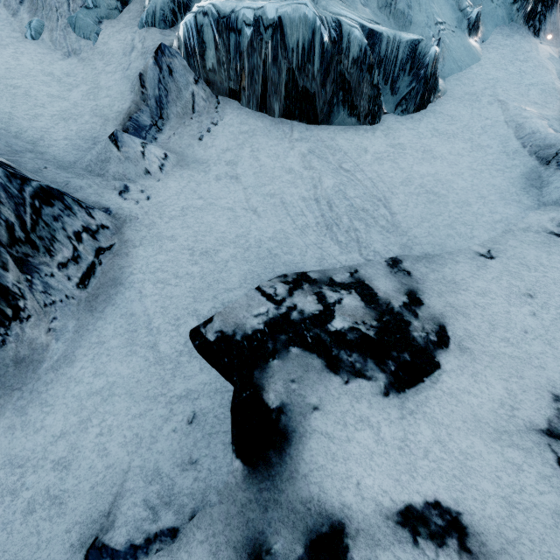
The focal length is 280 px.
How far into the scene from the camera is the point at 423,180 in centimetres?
461

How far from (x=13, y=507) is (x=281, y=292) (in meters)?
3.17

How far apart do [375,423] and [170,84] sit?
18.0 feet

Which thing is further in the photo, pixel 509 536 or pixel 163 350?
pixel 163 350

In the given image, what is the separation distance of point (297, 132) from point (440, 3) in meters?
5.12

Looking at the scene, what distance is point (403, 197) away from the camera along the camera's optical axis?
14.5 ft

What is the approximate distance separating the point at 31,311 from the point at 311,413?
3.23 metres

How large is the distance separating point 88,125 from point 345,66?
160 inches

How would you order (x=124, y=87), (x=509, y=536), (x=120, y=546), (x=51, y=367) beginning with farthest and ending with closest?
1. (x=124, y=87)
2. (x=51, y=367)
3. (x=120, y=546)
4. (x=509, y=536)

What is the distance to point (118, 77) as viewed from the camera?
15.3ft

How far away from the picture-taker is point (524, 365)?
9.50ft

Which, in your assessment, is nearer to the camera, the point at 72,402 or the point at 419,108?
the point at 72,402

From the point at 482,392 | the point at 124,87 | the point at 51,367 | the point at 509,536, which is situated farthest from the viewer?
the point at 124,87

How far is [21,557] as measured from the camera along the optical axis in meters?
2.34

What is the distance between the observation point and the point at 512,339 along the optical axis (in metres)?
3.10

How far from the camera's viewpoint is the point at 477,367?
2881mm

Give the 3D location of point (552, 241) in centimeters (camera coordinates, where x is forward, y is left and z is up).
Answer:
(404, -393, 55)

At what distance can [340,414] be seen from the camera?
263 cm

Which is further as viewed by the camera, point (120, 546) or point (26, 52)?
point (26, 52)

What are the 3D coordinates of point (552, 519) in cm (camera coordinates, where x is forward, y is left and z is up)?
(204, -198, -174)

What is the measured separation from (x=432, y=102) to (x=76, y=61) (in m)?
6.67

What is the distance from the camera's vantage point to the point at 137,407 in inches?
109

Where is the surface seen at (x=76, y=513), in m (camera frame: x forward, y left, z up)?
(2.44, 1.77, -2.03)
